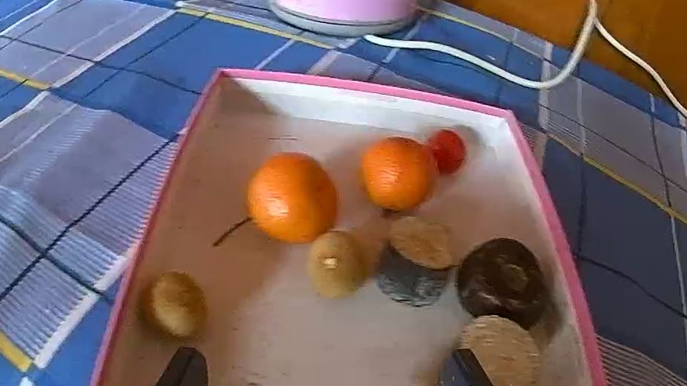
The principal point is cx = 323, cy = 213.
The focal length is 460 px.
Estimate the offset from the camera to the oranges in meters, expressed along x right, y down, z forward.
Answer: [-0.012, -0.015, 0.192]
